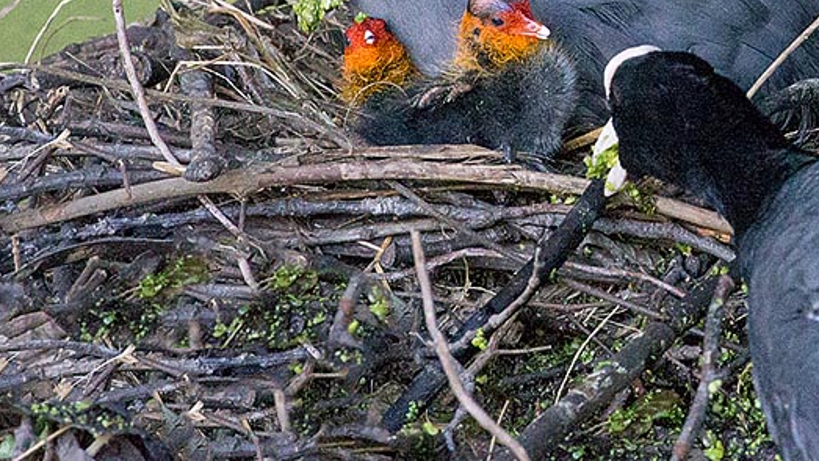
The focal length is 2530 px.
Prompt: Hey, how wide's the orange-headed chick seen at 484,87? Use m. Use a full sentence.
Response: To grasp the orange-headed chick seen at 484,87, the gripper must open about 0.061 m.

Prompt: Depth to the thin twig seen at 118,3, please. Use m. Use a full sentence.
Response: The thin twig seen at 118,3 sits 0.988 m from the camera.

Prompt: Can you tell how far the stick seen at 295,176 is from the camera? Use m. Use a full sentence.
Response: The distance between the lens and the stick seen at 295,176 is 1.007 m.

